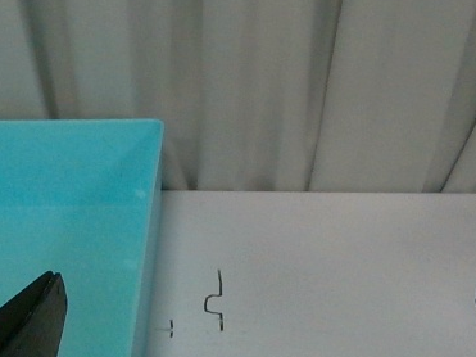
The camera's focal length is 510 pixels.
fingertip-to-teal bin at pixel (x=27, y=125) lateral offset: left: 7.7 inches
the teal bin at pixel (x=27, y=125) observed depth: 19.7 inches
